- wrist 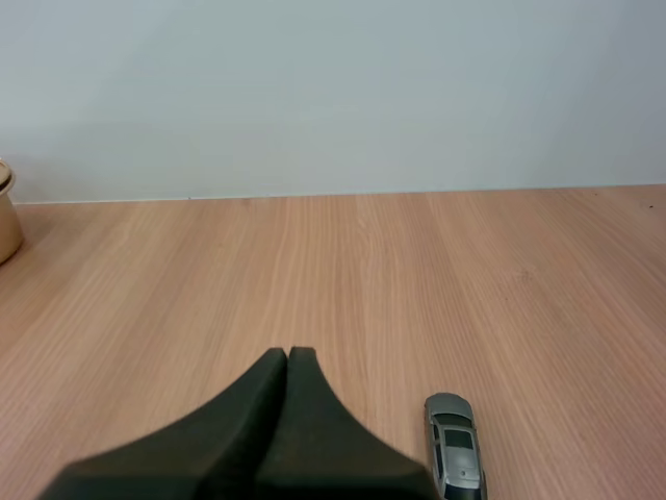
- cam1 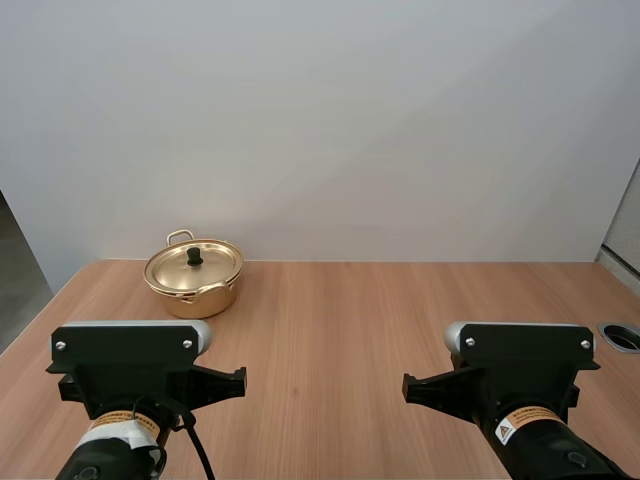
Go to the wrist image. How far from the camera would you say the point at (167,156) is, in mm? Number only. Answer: 460
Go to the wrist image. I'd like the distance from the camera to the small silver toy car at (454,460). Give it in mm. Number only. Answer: 196
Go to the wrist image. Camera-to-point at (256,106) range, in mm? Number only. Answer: 426
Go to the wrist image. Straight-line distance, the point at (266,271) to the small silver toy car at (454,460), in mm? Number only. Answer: 223
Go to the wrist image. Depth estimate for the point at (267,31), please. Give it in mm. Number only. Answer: 384
